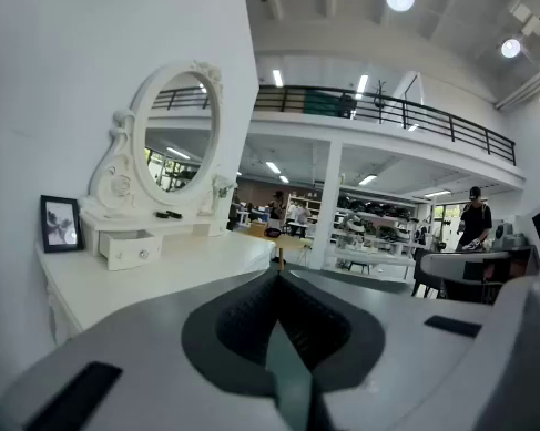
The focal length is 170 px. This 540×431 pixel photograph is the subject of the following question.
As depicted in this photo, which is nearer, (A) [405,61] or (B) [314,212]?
(A) [405,61]

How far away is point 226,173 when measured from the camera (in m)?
1.106

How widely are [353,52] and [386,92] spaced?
4.793 feet

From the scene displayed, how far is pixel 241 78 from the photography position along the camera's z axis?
920 millimetres

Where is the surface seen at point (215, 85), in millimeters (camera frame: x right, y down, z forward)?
(-286, -647, 672)

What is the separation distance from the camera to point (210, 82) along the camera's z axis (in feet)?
2.090

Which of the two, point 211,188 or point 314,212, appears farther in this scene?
point 314,212

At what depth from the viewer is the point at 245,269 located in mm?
587

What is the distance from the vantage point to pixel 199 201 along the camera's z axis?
87.8 centimetres

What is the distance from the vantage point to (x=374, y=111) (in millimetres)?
2795

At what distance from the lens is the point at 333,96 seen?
283.5cm

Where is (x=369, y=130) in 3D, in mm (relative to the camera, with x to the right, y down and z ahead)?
(1866, -1538, 2545)

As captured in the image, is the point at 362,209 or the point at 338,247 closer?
the point at 362,209

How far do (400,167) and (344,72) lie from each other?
9.257 feet

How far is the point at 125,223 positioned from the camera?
1.295ft

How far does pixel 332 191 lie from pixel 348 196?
0.503m

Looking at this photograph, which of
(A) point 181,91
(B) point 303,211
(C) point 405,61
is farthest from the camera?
(B) point 303,211

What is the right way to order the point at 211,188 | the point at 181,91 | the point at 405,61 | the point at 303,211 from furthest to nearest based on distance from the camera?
the point at 303,211, the point at 405,61, the point at 211,188, the point at 181,91

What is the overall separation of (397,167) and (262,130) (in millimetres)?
3313

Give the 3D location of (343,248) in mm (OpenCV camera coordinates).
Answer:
(1545, 740, 3409)

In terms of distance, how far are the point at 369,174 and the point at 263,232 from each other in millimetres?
4232

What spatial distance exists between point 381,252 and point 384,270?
78.5 centimetres

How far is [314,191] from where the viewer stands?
5876 mm
